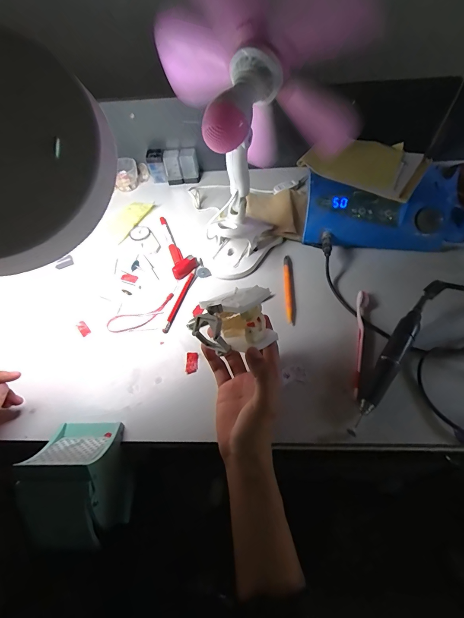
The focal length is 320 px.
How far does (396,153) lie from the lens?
1.798 feet

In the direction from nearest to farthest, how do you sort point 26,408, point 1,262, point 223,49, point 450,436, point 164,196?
point 1,262
point 450,436
point 26,408
point 223,49
point 164,196

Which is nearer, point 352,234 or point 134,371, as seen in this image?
point 134,371

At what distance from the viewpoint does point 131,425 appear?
15.71 inches

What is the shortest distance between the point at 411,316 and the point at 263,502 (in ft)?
0.97

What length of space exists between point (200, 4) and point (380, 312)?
467 millimetres

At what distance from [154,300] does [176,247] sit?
10.9 cm

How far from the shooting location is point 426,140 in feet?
2.09

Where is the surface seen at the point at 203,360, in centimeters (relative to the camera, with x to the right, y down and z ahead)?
(-3.8, 6.9, 43.7)

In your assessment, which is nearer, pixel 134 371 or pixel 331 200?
pixel 134 371

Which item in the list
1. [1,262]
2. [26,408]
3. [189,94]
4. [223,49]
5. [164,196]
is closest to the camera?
[1,262]

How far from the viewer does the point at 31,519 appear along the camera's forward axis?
33.3 cm

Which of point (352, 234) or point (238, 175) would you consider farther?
point (352, 234)

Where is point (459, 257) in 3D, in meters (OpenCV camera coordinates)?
(0.357, -0.080, 0.510)

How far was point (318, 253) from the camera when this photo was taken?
1.794 ft

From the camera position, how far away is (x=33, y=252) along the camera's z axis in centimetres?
30.0

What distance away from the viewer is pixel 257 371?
0.32 metres

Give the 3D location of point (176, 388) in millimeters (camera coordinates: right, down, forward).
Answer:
(-73, 105, 426)

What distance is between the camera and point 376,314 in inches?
18.23

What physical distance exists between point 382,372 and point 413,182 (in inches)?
12.27

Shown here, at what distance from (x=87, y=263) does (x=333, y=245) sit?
0.42 meters

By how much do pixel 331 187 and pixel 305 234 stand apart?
8.2 cm

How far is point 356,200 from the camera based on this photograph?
511 millimetres
